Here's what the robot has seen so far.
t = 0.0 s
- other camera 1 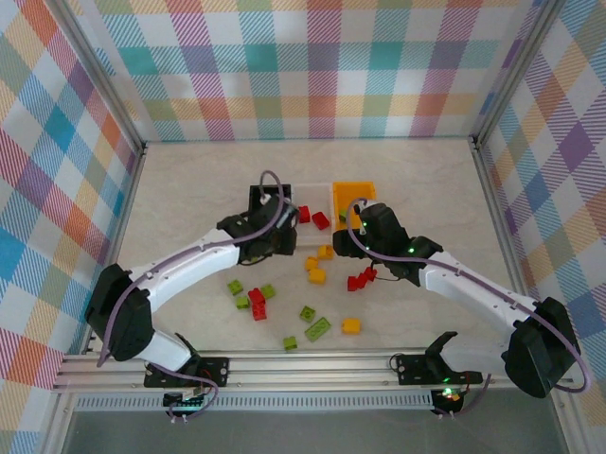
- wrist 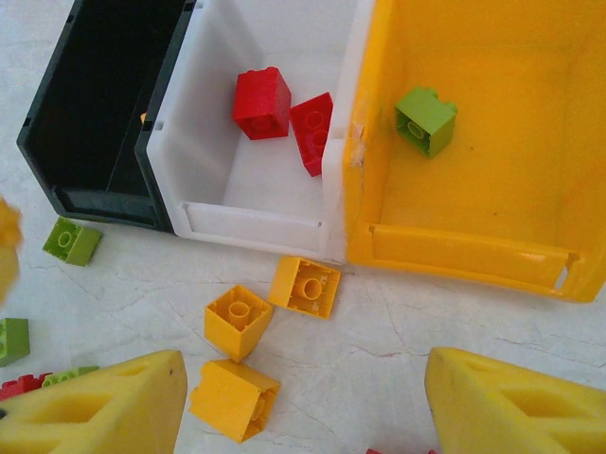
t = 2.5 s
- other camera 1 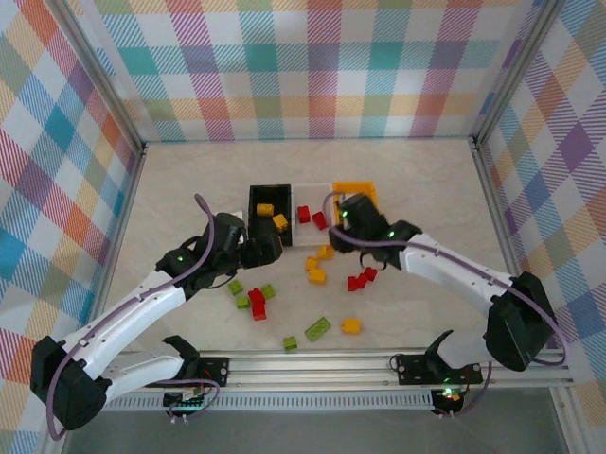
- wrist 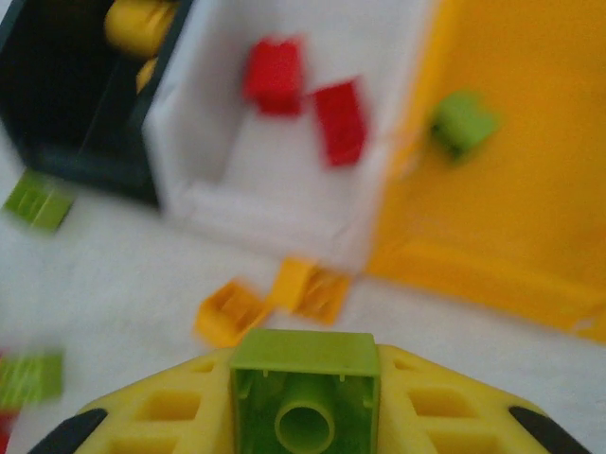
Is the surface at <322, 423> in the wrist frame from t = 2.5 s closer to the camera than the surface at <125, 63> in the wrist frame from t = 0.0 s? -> Yes.
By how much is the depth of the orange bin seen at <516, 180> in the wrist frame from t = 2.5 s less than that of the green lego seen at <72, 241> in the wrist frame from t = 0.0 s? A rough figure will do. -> 8 cm.
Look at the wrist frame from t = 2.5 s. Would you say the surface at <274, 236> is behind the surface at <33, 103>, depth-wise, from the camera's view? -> No.
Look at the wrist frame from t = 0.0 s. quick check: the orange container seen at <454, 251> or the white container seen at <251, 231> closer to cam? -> The orange container.
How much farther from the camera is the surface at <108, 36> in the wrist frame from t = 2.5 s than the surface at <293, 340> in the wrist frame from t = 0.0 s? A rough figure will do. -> 4 cm.
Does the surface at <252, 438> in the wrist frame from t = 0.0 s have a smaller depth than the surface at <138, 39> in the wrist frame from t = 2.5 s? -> Yes.
